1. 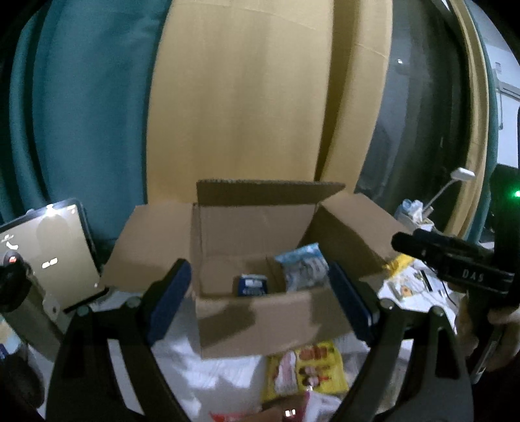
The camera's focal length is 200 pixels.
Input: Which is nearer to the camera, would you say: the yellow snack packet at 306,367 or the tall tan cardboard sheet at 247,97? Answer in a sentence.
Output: When the yellow snack packet at 306,367 and the tall tan cardboard sheet at 247,97 are compared by distance to the camera, the closer is the yellow snack packet.
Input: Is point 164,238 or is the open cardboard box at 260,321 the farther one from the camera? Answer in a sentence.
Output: Between point 164,238 and the open cardboard box at 260,321, the object deeper in the scene is point 164,238.
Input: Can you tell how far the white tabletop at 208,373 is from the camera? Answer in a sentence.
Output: Along the camera's viewing axis, the white tabletop at 208,373 is 19.1 centimetres out.
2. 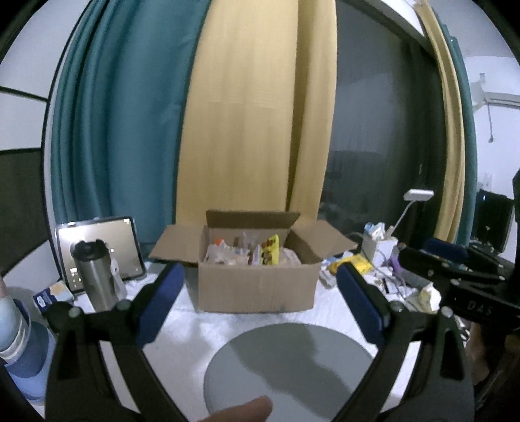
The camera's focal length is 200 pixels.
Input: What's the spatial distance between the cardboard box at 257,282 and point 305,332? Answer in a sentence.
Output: The cardboard box at 257,282 and point 305,332 are 15.4 centimetres apart.
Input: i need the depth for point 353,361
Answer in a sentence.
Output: The z-distance from the camera to point 353,361 is 26.5 centimetres.
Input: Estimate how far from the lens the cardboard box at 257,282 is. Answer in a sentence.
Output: The photo places the cardboard box at 257,282 at a depth of 38.8 centimetres.
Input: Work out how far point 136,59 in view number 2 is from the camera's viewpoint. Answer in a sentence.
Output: In camera coordinates, point 136,59 in view number 2 has a depth of 34.4 centimetres.
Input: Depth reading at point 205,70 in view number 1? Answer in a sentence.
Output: Along the camera's viewing axis, point 205,70 in view number 1 is 23.4 centimetres out.
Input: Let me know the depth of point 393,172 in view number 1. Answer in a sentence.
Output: The estimated depth of point 393,172 in view number 1 from the camera is 69.7 centimetres.
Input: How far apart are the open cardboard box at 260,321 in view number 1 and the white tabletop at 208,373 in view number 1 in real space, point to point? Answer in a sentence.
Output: A straight line from the open cardboard box at 260,321 in view number 1 to the white tabletop at 208,373 in view number 1 would be 12.0 centimetres long.
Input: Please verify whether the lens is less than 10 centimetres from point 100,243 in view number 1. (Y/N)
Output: N
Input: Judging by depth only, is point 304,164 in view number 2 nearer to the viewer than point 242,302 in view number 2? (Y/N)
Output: N
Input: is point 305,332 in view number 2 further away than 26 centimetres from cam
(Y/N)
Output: Y
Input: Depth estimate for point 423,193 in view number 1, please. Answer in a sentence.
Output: Point 423,193 in view number 1 has a depth from the camera of 81.8 centimetres.
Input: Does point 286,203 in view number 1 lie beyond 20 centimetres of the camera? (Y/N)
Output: Y
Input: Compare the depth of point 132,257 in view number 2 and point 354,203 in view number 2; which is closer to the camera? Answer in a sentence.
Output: In the comparison between point 132,257 in view number 2 and point 354,203 in view number 2, the closer to the camera is point 132,257 in view number 2.
